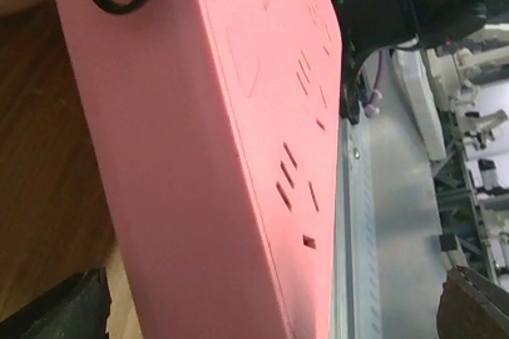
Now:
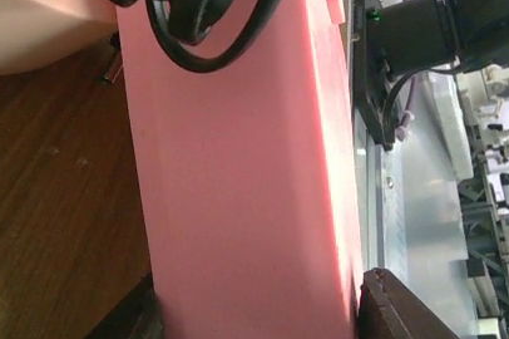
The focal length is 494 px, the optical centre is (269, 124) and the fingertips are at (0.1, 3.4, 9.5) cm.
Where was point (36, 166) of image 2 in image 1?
[23, 102]
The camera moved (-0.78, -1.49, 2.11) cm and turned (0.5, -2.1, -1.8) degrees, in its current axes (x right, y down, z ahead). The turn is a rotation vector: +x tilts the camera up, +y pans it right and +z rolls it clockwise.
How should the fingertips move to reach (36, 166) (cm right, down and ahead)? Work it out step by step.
Match in image 1: (23, 102)
Lens distortion: small
Corrected for the turn = (23, 102) rotated by (-0.5, 2.1, 1.8) degrees = (46, 99)
Parallax in y = 99 - 166 = -67 px
Pixels from centre = 99 - 124 = -25 px
Depth = (focal length * move down - pixels from centre * move ahead) / parallax = (494 * (-1.49) - (-25) * 2.11) / (-67) = (-736.06 - (-52.75)) / (-67) = -683.31 / (-67) = 10.2 cm
Right of the camera = (x - centre x) * depth / focal length = (36 - 269) * 10.2 / 494 = -4.8 cm
Down from the camera = (y - centre y) * depth / focal length = (166 - 124) * 10.2 / 494 = 0.9 cm
From the fingertips = (right, down, depth) - fingertips = (-4.8, 0.9, 10.2) - (0.1, 3.4, 9.5) = (-4.9, -2.5, 0.7) cm
Is that point where the fingertips would close? no
